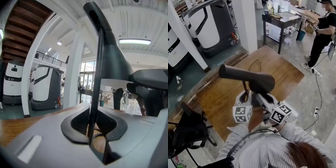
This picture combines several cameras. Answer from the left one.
[request] Give me the depth of the thin stem at (98, 71). Measure in cm. Leave out the unit.
[reply] 9.0
[request] What's the range from the camera to pixel (68, 92)? Measure in cm. Leave out the unit.
[reply] 108.9
[request] What distance is pixel (82, 54) from the camera at? Measure in cm. Leave out the unit.
[reply] 681.5
[request] ok so pixel (46, 102) and pixel (87, 79), which one is further away from the camera in this shot
[reply] pixel (87, 79)
[request] What's the distance to pixel (94, 119) from the camera position? Measure in cm. Leave out the unit.
[reply] 8.8
[request] How far away from the viewer does pixel (99, 54) sit? Measure in cm. Leave out the unit.
[reply] 8.9
